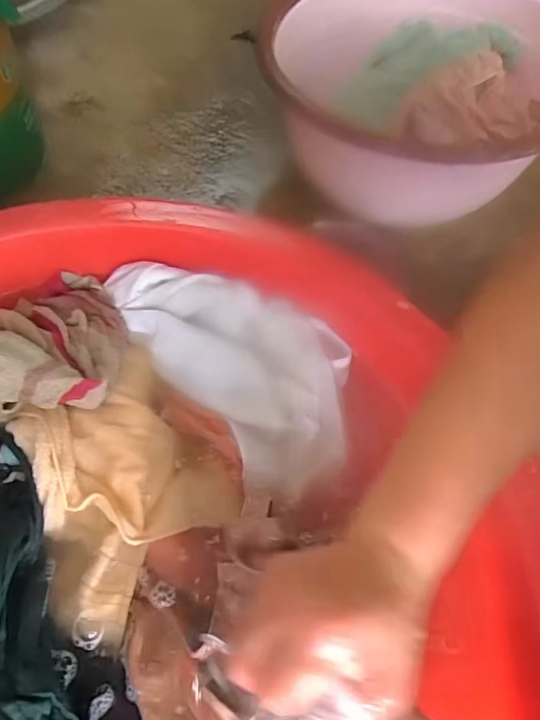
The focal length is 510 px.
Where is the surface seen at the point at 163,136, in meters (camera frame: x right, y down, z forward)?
(-0.169, -0.333, 0.792)

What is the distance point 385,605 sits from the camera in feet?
0.793

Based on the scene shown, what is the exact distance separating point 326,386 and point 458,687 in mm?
245

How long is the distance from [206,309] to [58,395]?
157mm

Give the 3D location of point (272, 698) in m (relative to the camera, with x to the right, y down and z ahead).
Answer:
(0.000, 0.153, 0.219)

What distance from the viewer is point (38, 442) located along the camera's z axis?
0.386 m

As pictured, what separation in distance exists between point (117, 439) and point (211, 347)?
0.121m

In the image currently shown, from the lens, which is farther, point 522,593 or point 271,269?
point 271,269

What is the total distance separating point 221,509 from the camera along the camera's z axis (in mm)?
410

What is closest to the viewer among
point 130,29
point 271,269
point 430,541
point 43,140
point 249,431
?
point 430,541

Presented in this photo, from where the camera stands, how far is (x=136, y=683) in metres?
0.333

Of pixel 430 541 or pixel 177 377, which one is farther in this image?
pixel 177 377

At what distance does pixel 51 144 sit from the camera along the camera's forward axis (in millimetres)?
718

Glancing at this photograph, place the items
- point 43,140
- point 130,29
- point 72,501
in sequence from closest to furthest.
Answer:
point 72,501
point 43,140
point 130,29

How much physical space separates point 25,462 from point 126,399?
0.100 meters

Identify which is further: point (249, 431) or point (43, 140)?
point (43, 140)

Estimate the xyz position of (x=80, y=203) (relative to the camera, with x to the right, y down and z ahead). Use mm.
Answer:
(-187, -148, 491)

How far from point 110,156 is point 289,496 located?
598mm

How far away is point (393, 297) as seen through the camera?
1.544ft

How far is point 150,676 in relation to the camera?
33.8cm

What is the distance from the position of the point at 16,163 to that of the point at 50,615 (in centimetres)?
56.6

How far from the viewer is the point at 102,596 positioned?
0.365m

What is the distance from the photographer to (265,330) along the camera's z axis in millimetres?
482
